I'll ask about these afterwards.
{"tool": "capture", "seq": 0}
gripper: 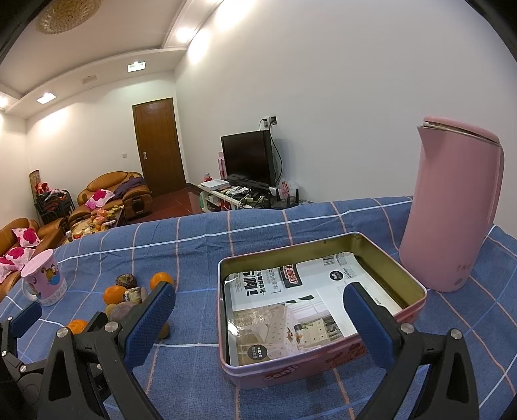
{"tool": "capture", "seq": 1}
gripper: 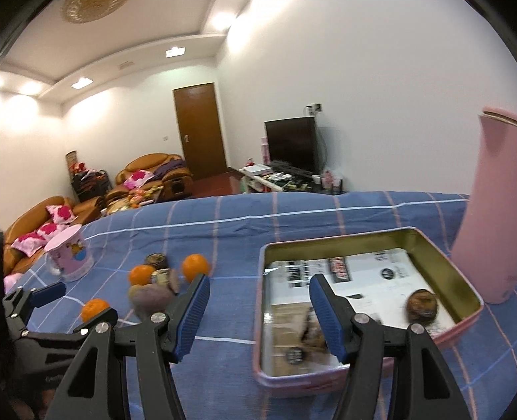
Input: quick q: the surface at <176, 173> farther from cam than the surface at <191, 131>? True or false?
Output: False.
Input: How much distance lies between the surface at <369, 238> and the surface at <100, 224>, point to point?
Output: Approx. 55cm.
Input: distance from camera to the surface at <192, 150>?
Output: Approx. 401cm.
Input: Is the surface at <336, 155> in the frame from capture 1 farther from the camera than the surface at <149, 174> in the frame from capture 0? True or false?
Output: False.
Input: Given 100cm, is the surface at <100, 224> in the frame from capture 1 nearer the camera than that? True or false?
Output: True.
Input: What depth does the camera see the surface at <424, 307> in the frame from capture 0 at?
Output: Approx. 16cm.
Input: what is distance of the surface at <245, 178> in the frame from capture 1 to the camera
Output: Approx. 240cm.
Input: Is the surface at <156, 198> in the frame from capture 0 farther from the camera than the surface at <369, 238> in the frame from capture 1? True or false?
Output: True.
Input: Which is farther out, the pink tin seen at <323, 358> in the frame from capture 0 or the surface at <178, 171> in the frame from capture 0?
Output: The surface at <178, 171> in the frame from capture 0.
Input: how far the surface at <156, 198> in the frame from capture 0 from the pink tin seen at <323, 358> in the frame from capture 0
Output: Approx. 434cm.
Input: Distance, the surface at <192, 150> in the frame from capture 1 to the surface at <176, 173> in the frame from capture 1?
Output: Approx. 119cm.
